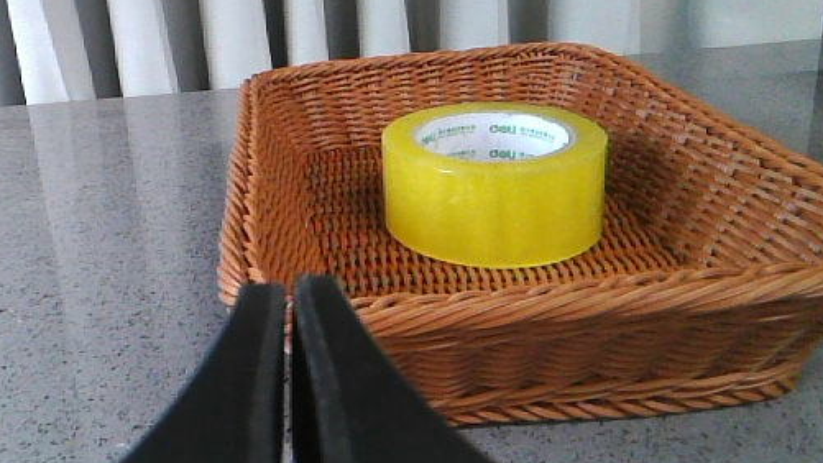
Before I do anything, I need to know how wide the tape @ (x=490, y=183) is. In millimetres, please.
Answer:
106
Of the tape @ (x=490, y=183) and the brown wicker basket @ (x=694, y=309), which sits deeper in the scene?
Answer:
tape
